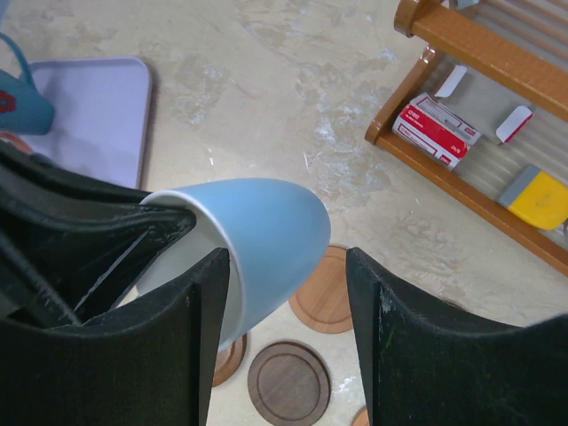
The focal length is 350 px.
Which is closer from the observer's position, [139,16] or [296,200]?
[296,200]

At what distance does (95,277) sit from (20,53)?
17.87 inches

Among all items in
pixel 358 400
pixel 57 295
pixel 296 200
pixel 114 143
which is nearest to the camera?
pixel 57 295

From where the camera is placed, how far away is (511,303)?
322mm

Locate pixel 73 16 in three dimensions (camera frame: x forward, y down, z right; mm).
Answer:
(486, -284, -306)

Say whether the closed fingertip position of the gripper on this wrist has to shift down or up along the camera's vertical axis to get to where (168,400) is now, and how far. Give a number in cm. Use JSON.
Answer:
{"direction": "down", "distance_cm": 2.5}

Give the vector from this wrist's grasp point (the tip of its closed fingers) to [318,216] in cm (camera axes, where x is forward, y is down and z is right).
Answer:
(5.5, -1.7, 1.8)

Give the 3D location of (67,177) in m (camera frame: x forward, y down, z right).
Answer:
(0.145, -0.017, -0.094)

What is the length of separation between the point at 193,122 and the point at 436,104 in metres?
0.274

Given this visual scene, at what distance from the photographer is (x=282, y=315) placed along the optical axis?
14.85 inches

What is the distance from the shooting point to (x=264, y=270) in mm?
154

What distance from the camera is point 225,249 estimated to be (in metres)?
0.145

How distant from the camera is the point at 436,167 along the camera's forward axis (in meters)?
0.327

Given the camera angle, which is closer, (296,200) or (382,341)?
(382,341)

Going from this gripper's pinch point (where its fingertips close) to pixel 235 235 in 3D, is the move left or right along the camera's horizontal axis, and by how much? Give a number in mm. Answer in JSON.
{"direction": "left", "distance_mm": 22}

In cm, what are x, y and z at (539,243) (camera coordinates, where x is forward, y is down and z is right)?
(29.6, 2.2, 21.4)

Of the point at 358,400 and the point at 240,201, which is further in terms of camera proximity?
the point at 358,400

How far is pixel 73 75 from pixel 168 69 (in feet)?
0.488

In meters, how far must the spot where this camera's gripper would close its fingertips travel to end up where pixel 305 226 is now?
0.042

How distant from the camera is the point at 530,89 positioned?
0.608ft

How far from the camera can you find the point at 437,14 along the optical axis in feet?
0.660

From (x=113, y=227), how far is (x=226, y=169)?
272mm

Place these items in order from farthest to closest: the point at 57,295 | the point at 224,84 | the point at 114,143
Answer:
1. the point at 114,143
2. the point at 224,84
3. the point at 57,295

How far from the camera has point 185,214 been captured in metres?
0.187

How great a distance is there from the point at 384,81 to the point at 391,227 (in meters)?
0.155

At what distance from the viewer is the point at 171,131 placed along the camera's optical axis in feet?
1.411

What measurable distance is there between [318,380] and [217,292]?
0.275m
